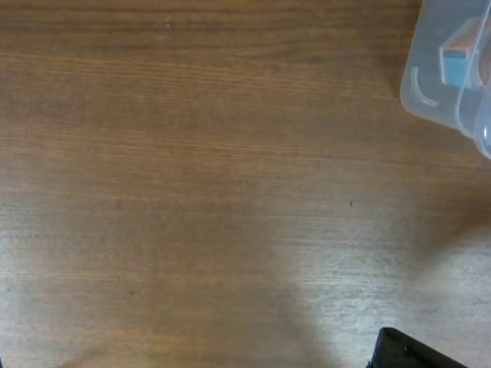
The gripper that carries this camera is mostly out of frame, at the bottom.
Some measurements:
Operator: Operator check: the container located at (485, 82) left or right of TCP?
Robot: right
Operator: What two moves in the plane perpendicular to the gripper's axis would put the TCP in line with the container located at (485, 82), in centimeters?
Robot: 12.9 right; 5.1 up
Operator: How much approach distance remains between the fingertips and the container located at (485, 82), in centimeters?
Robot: 10.3
